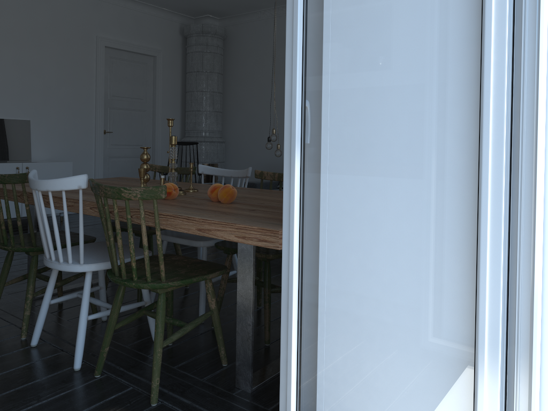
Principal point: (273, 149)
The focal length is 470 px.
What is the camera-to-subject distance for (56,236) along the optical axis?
2.06 meters

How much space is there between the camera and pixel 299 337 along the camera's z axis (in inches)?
305

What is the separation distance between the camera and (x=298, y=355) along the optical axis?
301 inches

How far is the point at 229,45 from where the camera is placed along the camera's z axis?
796 centimetres

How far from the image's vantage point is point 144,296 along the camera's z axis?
2.29 m

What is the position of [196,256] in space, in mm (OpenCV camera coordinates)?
(-676, 931, 4091)

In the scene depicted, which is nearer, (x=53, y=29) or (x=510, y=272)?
(x=510, y=272)

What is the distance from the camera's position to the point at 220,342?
6.78 feet

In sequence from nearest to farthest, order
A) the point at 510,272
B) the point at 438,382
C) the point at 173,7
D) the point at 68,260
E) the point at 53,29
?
the point at 510,272 → the point at 68,260 → the point at 53,29 → the point at 173,7 → the point at 438,382

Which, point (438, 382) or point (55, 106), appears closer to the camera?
point (55, 106)

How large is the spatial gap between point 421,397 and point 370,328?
246 cm

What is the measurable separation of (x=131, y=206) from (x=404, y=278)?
608 inches

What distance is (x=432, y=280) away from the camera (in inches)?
626

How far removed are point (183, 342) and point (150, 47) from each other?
582 cm

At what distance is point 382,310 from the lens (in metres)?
15.6

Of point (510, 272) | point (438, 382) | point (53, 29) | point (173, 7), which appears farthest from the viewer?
point (438, 382)

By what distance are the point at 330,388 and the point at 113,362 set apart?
14.1 metres

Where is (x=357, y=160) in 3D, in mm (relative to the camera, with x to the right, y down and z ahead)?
(2963, 407, 16672)

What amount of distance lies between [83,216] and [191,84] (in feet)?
8.74

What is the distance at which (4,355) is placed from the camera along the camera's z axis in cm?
215

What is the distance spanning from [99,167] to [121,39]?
191 centimetres

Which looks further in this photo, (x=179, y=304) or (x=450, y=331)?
(x=450, y=331)

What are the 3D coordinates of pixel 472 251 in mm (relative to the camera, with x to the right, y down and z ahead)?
(6726, 3476, 15986)
